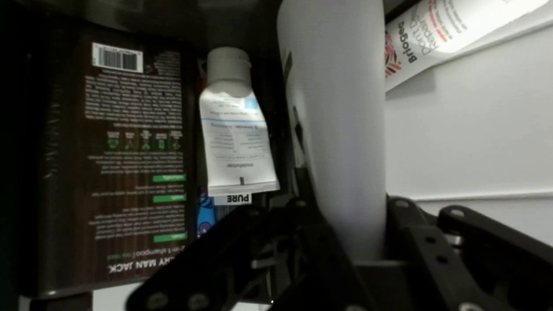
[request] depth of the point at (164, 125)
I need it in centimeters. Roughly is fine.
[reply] About 18 centimeters.
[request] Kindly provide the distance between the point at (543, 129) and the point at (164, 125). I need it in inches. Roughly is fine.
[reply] About 7 inches.
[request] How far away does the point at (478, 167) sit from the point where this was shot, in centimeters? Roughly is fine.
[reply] About 16 centimeters.
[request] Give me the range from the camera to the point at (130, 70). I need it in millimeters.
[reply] About 178 millimeters.
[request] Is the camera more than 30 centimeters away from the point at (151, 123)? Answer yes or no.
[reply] No.
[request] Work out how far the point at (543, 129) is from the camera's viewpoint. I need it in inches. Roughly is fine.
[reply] About 6 inches.
